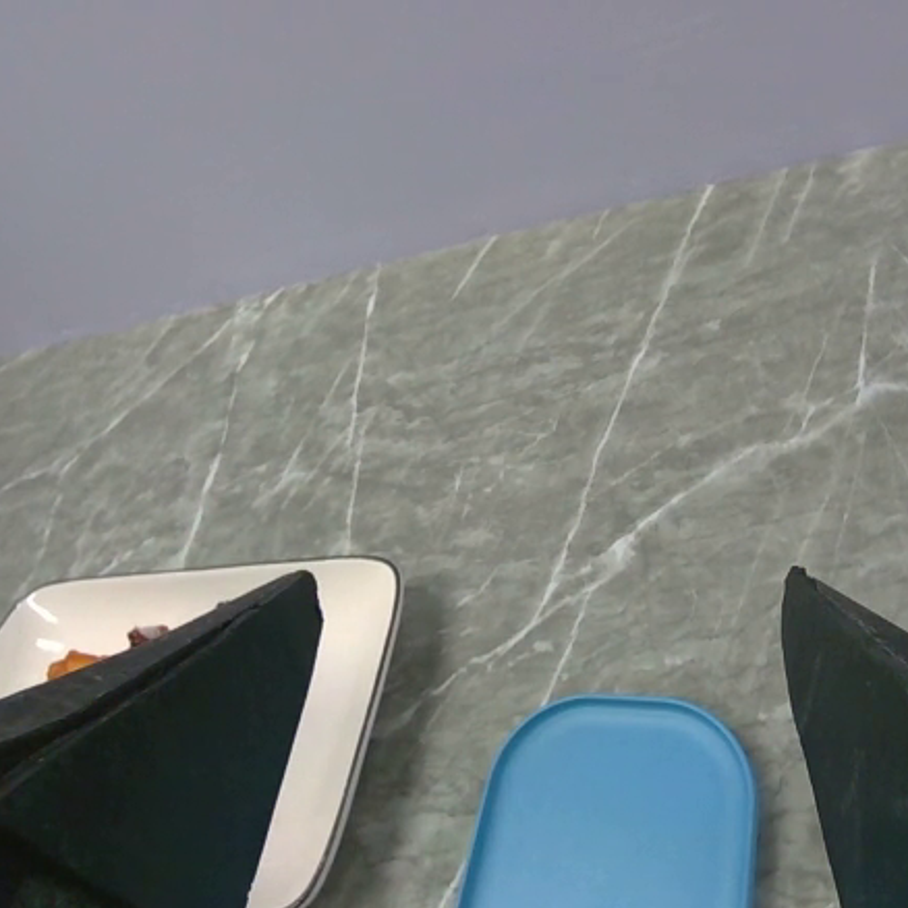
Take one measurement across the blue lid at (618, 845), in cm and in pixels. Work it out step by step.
Actual span: about 10.3 cm
Endpoints: (473, 845), (753, 845)
Apparent span = 753 - 473 = 280 px
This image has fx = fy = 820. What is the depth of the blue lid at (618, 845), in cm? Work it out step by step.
Depth = focal length * actual span / apparent span = 820 * 10.3 / 280 = 30.2 cm
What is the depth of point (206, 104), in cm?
51.6
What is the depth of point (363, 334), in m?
0.541
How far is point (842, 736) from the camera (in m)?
0.114
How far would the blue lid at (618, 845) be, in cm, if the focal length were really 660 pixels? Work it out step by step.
Depth = focal length * actual span / apparent span = 660 * 10.3 / 280 = 24.3 cm
